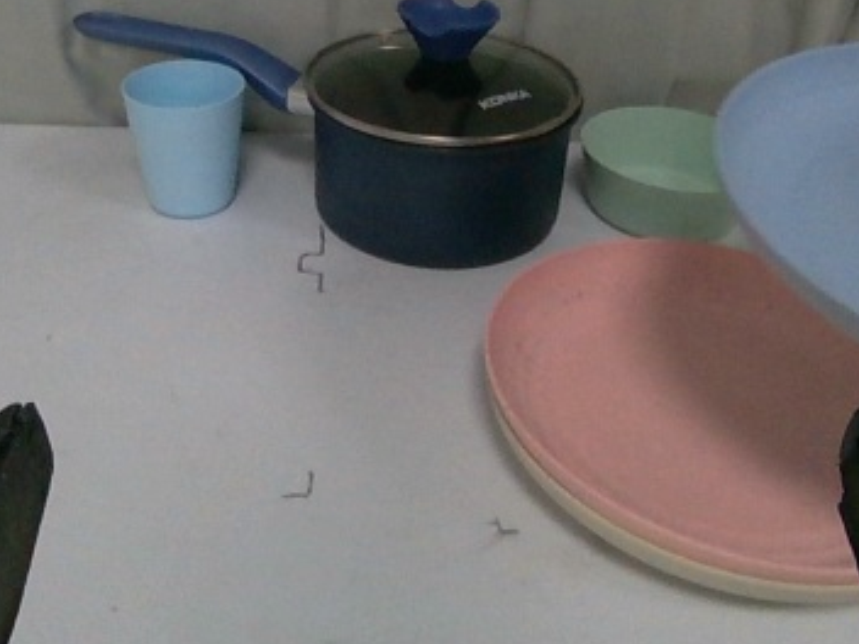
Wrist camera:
how far forward must the claw go to be level with the pink plate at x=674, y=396
In mm, please. 286 millimeters
Need the left-right offset of the pink plate wrt the fingertips. In mm, please. right: 156 millimeters
